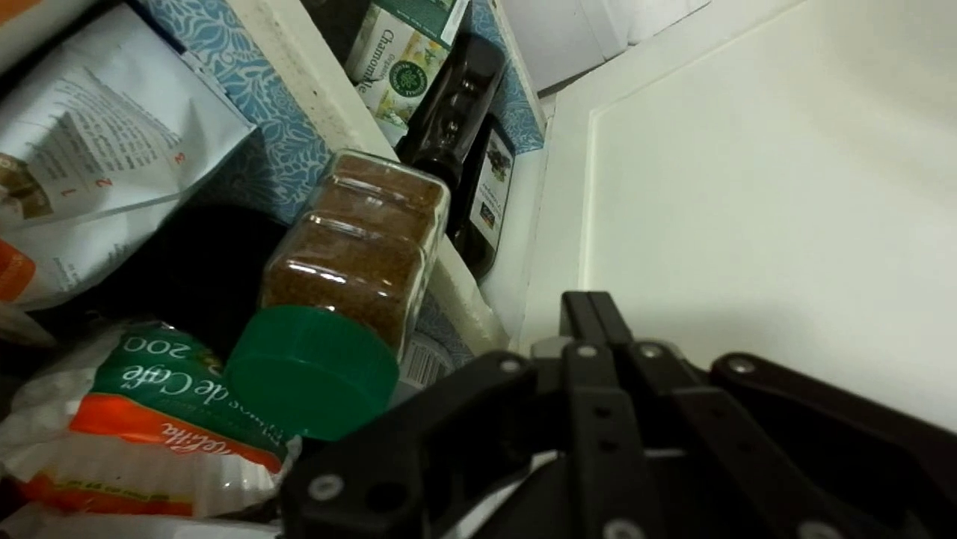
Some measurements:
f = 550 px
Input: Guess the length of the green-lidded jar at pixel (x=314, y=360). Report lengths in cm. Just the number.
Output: 13
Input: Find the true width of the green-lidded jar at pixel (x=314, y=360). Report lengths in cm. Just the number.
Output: 6
